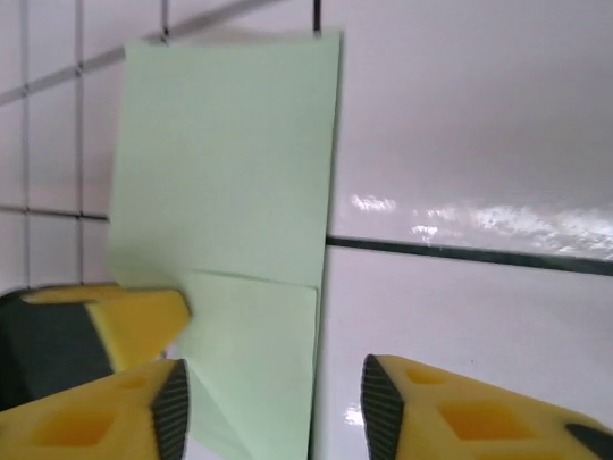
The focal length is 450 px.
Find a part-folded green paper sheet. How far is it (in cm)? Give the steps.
Pixel: (219, 205)
Endpoints: (199, 440), (233, 47)
Size in the image = sqrt((233 - 199)^2 + (440 - 47)^2) = 394 px
Physical size: about 19.3 cm
Depth = focal length * physical size / size in the image = 450 * 19.3 / 394 = 22.0 cm
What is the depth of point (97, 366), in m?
0.17
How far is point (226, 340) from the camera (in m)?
0.21
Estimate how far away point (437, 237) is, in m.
0.14
